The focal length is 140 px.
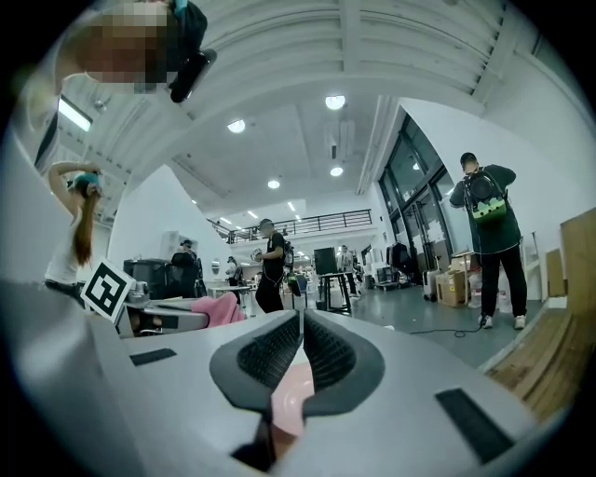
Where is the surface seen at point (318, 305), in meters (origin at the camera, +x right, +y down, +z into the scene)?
(0.068, 0.261, 0.535)

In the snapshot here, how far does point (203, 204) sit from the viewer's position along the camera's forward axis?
6.383m

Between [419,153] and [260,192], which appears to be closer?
[419,153]

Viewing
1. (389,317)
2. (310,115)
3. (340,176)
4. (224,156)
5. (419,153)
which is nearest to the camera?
(389,317)

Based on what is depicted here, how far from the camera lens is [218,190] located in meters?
6.009

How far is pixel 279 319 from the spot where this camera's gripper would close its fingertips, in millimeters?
17

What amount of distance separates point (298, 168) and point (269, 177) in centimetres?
135.4

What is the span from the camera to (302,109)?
3425 millimetres

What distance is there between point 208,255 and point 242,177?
3.694 meters

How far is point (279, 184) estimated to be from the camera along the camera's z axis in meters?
6.375

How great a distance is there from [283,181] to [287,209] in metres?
1.347

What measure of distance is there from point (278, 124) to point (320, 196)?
3818 millimetres

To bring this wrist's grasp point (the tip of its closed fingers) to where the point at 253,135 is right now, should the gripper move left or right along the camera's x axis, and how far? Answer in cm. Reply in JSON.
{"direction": "left", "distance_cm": 164.6}

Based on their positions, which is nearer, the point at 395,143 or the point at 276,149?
the point at 395,143

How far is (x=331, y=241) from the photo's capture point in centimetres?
618.2

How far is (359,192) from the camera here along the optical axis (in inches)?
255.53

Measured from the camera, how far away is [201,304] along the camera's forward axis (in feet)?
0.639

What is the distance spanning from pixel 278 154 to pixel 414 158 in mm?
4592

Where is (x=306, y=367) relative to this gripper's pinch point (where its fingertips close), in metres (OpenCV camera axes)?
(0.021, 0.311, 0.215)

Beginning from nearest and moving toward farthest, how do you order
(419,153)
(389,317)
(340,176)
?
1. (389,317)
2. (419,153)
3. (340,176)

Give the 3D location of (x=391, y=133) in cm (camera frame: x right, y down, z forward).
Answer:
(279.8, -333.3, 333.1)

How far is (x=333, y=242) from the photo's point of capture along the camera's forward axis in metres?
6.223

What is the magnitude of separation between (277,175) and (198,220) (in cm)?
372.5

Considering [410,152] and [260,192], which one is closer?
[410,152]

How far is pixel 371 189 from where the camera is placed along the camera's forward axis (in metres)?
5.917

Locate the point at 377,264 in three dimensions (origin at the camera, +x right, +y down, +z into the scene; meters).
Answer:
(3.126, 0.988, 5.378)

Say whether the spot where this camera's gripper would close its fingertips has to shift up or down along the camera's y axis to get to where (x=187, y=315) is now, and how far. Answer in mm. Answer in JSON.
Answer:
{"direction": "down", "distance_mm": 56}
